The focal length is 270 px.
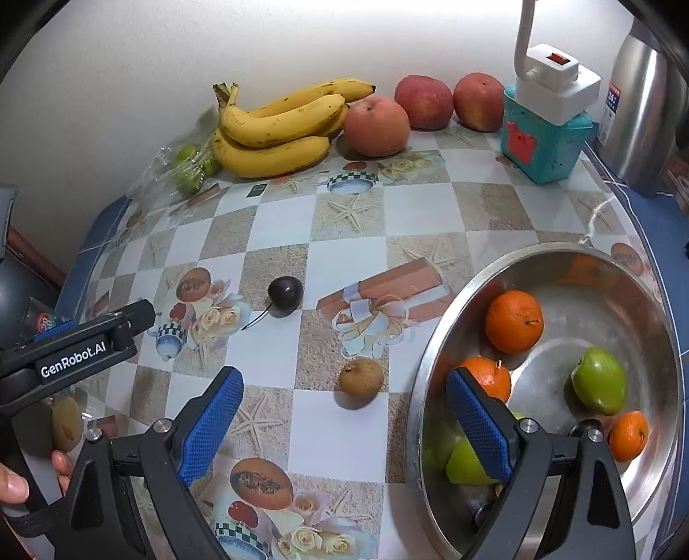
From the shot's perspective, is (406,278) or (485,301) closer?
(485,301)

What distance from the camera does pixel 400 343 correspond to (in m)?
0.178

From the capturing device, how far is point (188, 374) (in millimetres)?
205

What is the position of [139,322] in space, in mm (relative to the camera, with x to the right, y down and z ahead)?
(-127, 24, 131)

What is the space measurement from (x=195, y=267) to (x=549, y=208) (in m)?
0.369

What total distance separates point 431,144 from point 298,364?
0.272 m

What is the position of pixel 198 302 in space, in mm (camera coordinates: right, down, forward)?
(-145, 21, 241)

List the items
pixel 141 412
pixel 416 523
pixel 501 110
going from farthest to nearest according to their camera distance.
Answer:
pixel 501 110 > pixel 141 412 > pixel 416 523

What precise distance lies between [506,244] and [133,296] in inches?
16.64

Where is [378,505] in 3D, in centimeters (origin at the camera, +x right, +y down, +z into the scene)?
(2.2, 14.2, 12.6)

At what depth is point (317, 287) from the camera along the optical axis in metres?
0.213

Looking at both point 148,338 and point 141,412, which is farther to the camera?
point 148,338

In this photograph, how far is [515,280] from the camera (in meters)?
0.155

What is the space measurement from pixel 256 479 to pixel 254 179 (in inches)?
12.86

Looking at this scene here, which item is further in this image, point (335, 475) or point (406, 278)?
point (406, 278)

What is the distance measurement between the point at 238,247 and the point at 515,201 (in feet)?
0.898

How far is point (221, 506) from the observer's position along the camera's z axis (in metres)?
0.138

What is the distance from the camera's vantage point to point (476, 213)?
212mm

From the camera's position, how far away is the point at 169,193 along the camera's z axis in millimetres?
380

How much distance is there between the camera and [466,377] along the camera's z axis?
0.097 meters

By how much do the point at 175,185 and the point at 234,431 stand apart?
0.337 m

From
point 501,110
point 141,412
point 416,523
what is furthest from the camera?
point 501,110

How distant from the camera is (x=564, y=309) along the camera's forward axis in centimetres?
15.3
